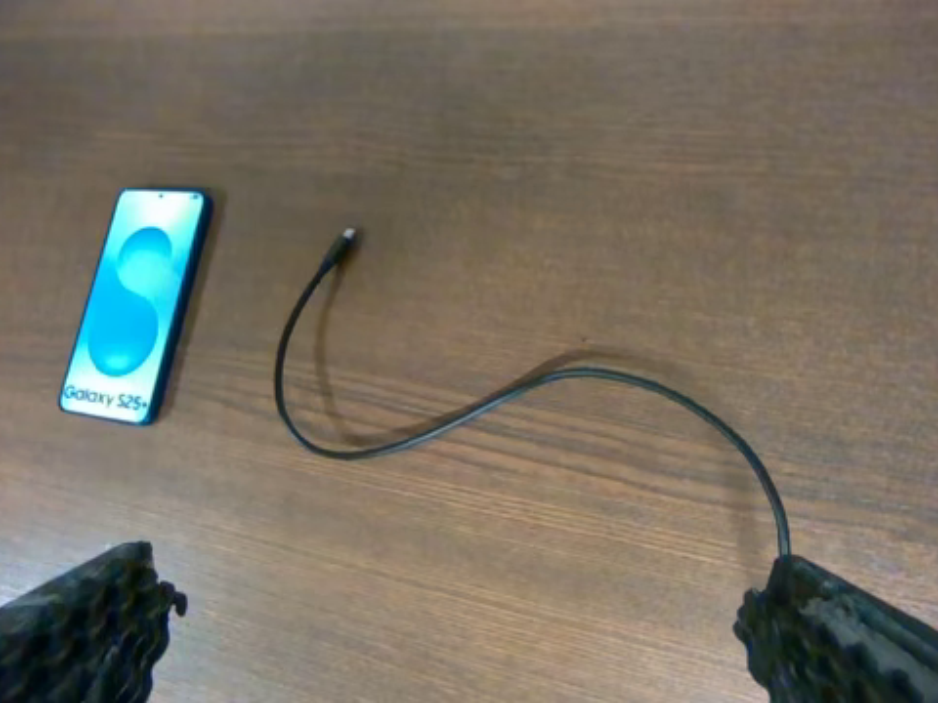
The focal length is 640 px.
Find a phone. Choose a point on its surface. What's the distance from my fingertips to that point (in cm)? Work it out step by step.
Where the fingertips would meet: at (463, 582), depth: about 9.5 cm
Phone: at (161, 221), depth: about 42.7 cm
Forward = object depth - fingertip depth = 42.7 - 9.5 = 33.2 cm
Right of the fingertips: about -20.5 cm
Down from the fingertips: about -12.1 cm
Total distance = sqrt(forward^2 + right^2 + down^2) = sqrt(33.2^2 + (-20.5)^2 + (-12.1)^2) = 40.9 cm
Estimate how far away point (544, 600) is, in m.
0.32
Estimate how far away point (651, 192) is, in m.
0.36
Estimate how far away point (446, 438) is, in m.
0.35
